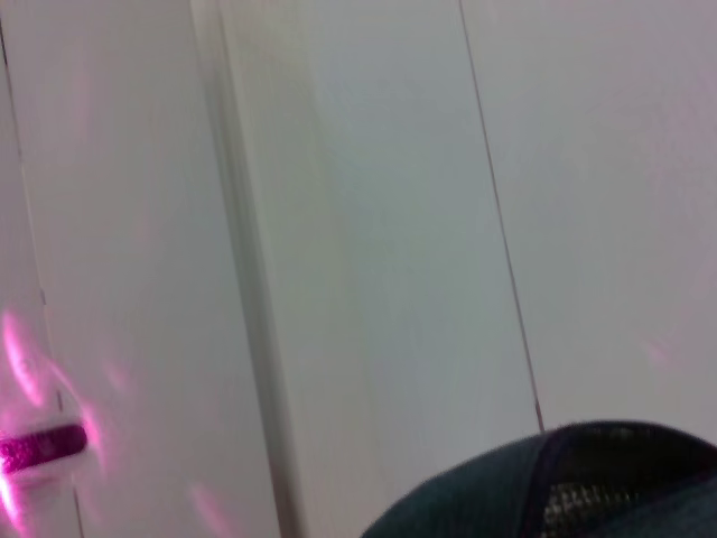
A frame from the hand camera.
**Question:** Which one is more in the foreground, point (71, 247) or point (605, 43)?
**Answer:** point (605, 43)

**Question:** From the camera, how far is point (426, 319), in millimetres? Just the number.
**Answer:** 770

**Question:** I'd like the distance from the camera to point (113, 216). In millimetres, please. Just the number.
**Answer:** 1272

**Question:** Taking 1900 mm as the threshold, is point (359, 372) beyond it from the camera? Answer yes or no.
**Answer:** No

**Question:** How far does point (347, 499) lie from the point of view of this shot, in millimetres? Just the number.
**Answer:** 1046

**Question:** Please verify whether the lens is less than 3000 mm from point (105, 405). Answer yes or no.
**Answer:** Yes

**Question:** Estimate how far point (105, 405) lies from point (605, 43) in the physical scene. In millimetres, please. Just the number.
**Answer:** 1061

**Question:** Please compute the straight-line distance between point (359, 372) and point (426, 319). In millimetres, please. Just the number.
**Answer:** 216

